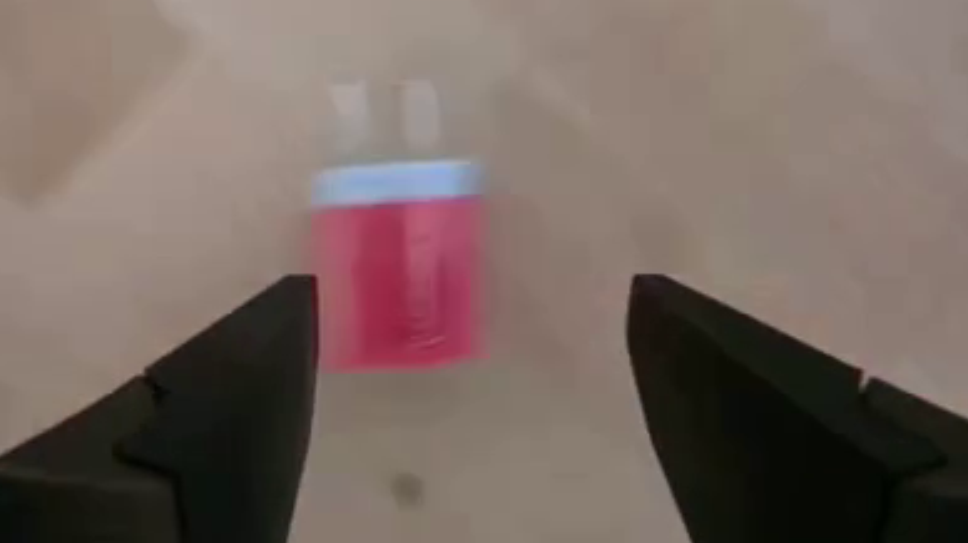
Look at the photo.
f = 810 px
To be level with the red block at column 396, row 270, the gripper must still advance 0.027 meters.
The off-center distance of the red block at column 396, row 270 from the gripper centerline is 0.011 meters left.
